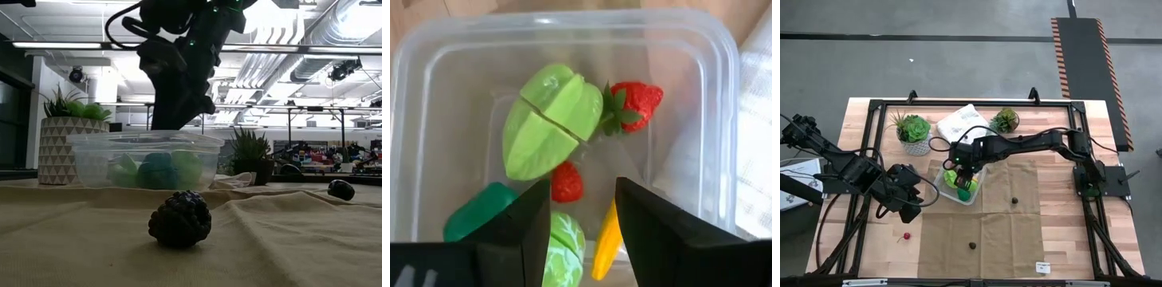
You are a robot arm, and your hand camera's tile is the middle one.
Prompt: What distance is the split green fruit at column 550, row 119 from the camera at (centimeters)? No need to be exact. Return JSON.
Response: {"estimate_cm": 15}

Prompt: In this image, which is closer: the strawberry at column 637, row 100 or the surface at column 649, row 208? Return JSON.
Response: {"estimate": "surface at column 649, row 208"}

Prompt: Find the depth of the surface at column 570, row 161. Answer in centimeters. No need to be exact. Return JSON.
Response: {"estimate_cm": 18}

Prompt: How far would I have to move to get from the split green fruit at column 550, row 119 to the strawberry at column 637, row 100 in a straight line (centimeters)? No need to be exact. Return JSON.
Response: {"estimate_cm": 5}

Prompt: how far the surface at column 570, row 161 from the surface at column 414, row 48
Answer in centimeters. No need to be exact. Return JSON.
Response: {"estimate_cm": 12}

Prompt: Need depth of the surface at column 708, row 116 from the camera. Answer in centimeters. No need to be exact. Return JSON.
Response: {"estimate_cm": 17}

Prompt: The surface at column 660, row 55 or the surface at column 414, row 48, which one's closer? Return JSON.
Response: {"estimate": "surface at column 414, row 48"}

